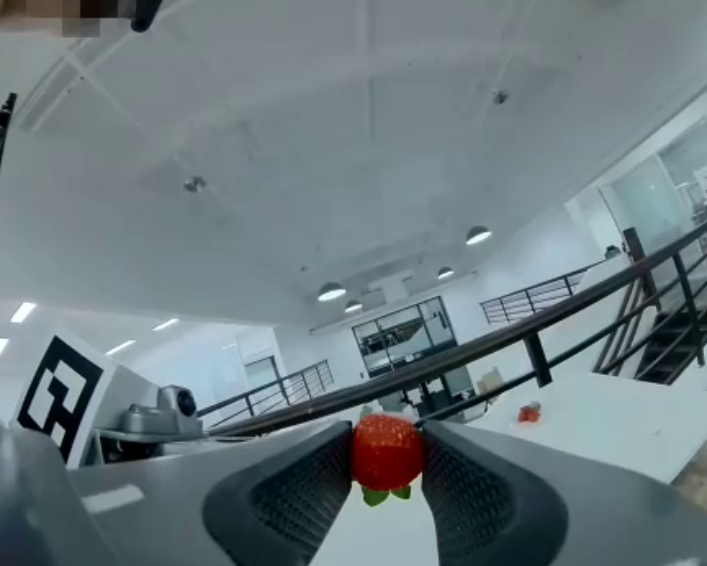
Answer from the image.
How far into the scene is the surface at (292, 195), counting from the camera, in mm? The camera is 3704 mm from the surface at (292, 195).
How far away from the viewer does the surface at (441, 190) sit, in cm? Approximately 471.2 cm.
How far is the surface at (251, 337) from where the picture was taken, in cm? The surface at (251, 337) sits about 582.4 cm away.
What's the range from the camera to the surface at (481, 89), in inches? Looks like 100.9 in.
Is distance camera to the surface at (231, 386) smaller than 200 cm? no
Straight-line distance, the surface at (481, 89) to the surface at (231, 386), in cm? Looks like 739.1 cm.
